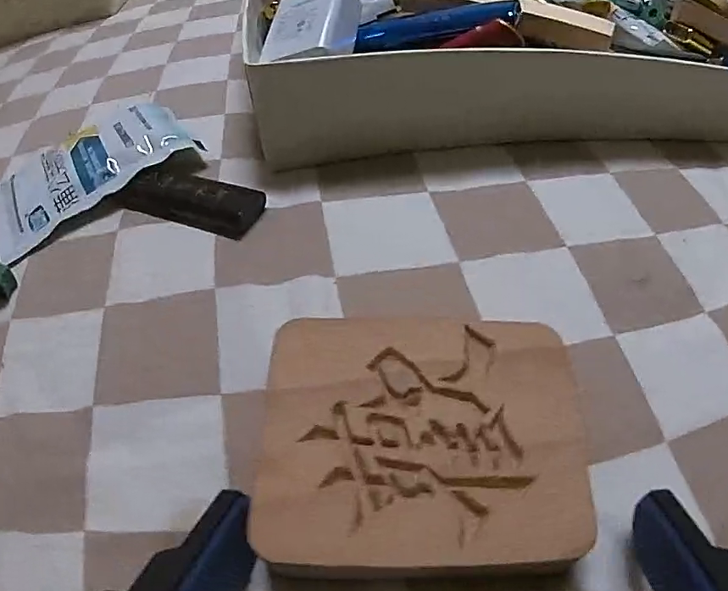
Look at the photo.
Question: Tell me how far into the scene the filled box seen at (530, 114) sits, measured from the camera.
1: 107 mm
2: 58 mm
3: 198 mm
Answer: 3: 198 mm

Question: Please identify which of the spot at (265, 15) and the checked bedcover seen at (530, 250) is nearest the camera.
1: the checked bedcover seen at (530, 250)
2: the spot at (265, 15)
Answer: 1: the checked bedcover seen at (530, 250)

Question: How far into the scene is the spot at (393, 511), counting from the camera?
1: 167 mm
2: 288 mm
3: 97 mm
4: 496 mm
Answer: 3: 97 mm

Question: Tell me which of the printed packet seen at (80, 183) and the carved wooden block seen at (420, 444) sits nearer to the lens.
1: the carved wooden block
2: the printed packet
Answer: 1: the carved wooden block

Question: I need to know if the spot at (312, 396) is closer than 240 mm to the camera.
1: No
2: Yes
Answer: 2: Yes

Question: how far between the carved wooden block seen at (420, 444) and the checked bedcover seen at (530, 250)
1: 91 mm
2: 47 mm
Answer: 1: 91 mm

Question: Estimate the camera's range to the spot at (651, 69).
1: 179 mm
2: 385 mm
3: 829 mm
4: 1782 mm
Answer: 1: 179 mm

